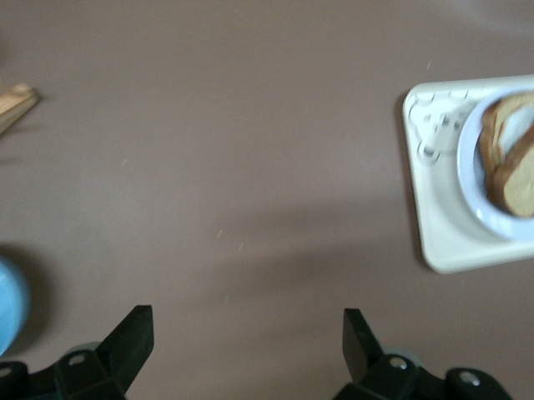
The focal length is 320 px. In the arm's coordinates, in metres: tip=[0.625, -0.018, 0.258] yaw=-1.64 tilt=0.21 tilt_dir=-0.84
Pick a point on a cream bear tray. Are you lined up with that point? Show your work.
Cream bear tray: pixel (456, 243)
Spot straight below the gripper: (233, 264)
Error right in the picture ≈ 0.327 m
Error up in the picture ≈ 0.018 m
Picture right, in the arm's axes = (cos(yaw), sin(yaw)) = (cos(-1.64), sin(-1.64)) = (-0.069, -0.998)
Picture up, in the arm's axes = (-sin(yaw), cos(yaw)) = (0.998, -0.069)
Move = error right * picture right + error up * picture up = 0.327 * (-0.069, -0.998) + 0.018 * (0.998, -0.069) = (-0.005, -0.328) m
Target = tip + move = (0.625, -0.018) + (-0.005, -0.328) = (0.620, -0.346) m
Distance to move = sqrt((-0.005)^2 + (-0.328)^2) = 0.328 m
Lined up (within 0.02 m)? 0.328 >= 0.02, so no
